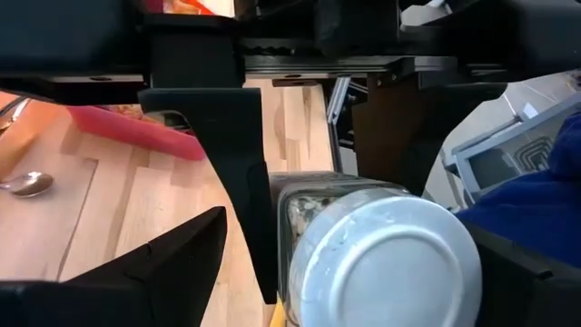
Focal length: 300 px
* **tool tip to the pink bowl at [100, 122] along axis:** 25.5 centimetres
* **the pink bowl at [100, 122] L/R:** left
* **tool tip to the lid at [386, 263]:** 4.9 centimetres
